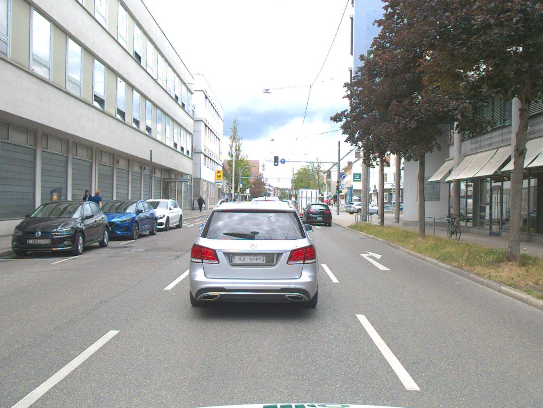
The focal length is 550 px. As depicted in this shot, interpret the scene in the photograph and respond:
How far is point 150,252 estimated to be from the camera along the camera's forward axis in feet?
52.5

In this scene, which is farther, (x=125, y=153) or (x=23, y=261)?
(x=125, y=153)

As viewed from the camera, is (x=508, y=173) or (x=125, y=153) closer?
(x=508, y=173)

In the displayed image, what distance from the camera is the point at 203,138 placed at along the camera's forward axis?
65091 mm

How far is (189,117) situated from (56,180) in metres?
31.0

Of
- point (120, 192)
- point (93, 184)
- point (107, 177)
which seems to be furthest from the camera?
point (120, 192)

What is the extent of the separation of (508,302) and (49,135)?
2005 cm

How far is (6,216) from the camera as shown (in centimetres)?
1992

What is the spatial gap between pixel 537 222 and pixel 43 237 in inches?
738

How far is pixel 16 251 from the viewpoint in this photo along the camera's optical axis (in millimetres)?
14561

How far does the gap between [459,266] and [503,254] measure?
6.63 feet

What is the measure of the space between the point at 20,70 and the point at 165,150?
2414cm

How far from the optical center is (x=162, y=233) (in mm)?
24384

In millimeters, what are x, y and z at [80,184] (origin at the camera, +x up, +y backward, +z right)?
(898, -27230, -9425)

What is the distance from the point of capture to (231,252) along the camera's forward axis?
6.93 m

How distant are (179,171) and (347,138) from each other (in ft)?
75.0

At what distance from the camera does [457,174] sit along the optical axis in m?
28.5

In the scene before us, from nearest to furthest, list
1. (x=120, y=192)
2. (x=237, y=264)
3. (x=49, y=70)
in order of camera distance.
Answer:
(x=237, y=264) → (x=49, y=70) → (x=120, y=192)

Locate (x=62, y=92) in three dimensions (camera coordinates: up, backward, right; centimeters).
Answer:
(429, -2218, -844)

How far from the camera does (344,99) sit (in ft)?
102

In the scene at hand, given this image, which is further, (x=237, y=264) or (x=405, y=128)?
(x=405, y=128)

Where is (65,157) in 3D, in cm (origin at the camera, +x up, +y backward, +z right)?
(202, -2513, -941)

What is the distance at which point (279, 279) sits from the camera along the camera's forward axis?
22.7ft
